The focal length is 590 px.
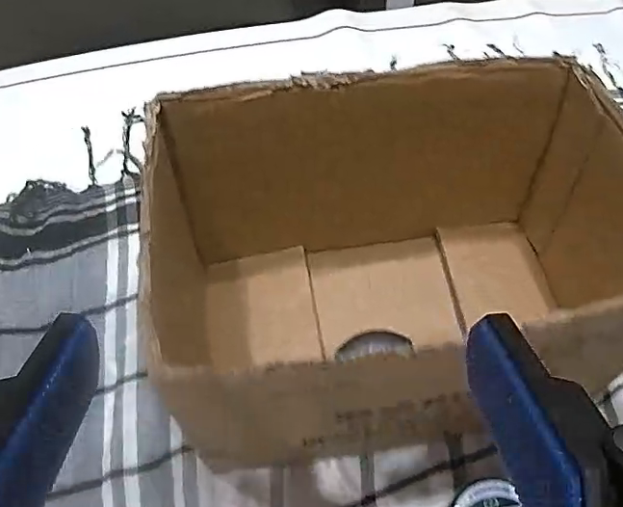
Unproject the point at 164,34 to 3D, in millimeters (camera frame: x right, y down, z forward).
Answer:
(-152, -224, 568)

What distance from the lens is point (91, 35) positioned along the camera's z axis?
55.7 centimetres

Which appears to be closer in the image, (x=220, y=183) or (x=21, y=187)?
(x=220, y=183)

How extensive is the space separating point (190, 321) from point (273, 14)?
388 millimetres

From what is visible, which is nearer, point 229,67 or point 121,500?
point 121,500

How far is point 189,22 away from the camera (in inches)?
22.24

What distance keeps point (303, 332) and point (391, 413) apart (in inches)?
4.50

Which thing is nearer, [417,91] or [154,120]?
[154,120]

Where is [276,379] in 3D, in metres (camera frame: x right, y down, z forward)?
(-0.012, 0.043, 0.201)

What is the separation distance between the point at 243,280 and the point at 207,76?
237 mm

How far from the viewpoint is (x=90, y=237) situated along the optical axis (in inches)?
16.25

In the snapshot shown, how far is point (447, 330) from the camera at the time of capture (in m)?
0.359

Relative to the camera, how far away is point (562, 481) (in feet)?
0.260

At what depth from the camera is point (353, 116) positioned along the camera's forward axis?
11.73 inches

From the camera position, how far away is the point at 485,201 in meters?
0.375

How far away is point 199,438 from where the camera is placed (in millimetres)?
251

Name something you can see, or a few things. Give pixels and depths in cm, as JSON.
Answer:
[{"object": "box", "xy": [608, 178], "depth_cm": 28.4}]

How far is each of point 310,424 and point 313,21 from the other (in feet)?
1.463
